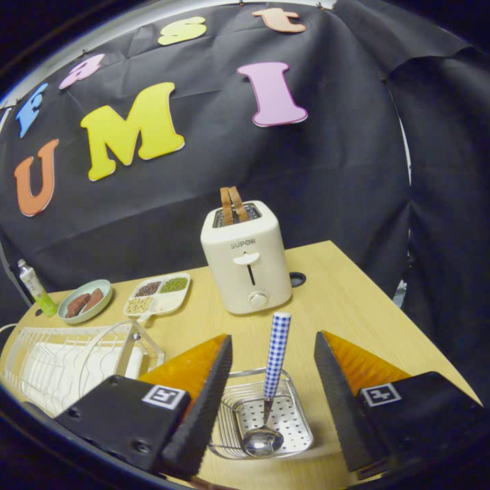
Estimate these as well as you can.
1. Switching this landscape shot to portrait by rotating it 90 degrees to the right, is the toaster above or below the small square black-and-white marker tag seen at 381,393?
above
2. If the toaster and the small square black-and-white marker tag seen at 381,393 swapped places, would the toaster end up closer to the camera than it is now?
yes
3. Which side of the toaster, left or right from the camera's view, can a gripper come in from sideways with no risk of bumping the small square black-and-white marker tag seen at 381,393?
left
4. If a sonar at the camera pinged, whose echo would come back first, the small square black-and-white marker tag seen at 381,393 or the toaster?
the small square black-and-white marker tag
5. Zoomed in at the bottom of this image and scrolling up, which of the small square black-and-white marker tag seen at 381,393 or the toaster comes into view first?
the small square black-and-white marker tag
